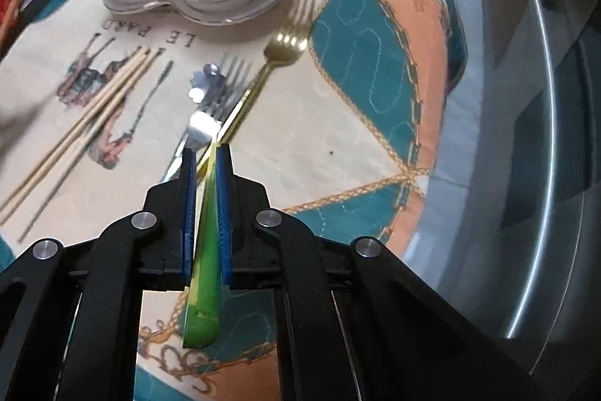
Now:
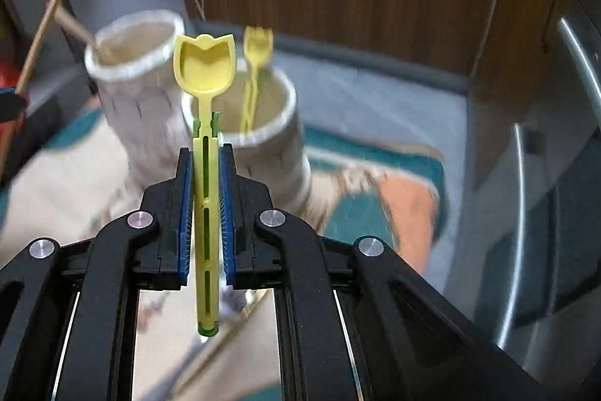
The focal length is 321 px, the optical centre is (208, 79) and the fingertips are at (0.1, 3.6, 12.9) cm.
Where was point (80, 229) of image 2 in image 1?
[59, 75]
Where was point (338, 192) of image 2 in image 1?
out of view
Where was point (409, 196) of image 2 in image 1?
out of view
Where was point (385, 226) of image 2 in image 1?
[386, 25]
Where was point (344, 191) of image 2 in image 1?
out of view
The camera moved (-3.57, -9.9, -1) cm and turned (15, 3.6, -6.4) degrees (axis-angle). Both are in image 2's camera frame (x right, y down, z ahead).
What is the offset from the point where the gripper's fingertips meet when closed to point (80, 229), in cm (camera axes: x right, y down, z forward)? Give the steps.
In image 1: (59, 75)
Lens distortion: too large to triangulate
Depth by eye ≈ 28.2 cm
Right of the camera ≈ -13.0 cm
Down from the camera ≈ 15.2 cm
From the fingertips = (right, down, depth) - fingertips = (-13.0, 15.2, 28.2) - (0.1, 3.6, 12.9) = (-13.1, 11.6, 15.3) cm
Would closing now pinch that exact spot? no
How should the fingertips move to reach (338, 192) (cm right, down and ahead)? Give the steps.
In image 1: out of view, so can't triangulate
Depth by eye ≈ 26.8 cm
Right of the camera ≈ 12.1 cm
Down from the camera ≈ 10.6 cm
From the fingertips = (right, down, depth) - fingertips = (12.1, 10.6, 26.8) - (0.1, 3.6, 12.9) = (12.0, 7.0, 13.9) cm
Would closing now pinch that exact spot? no
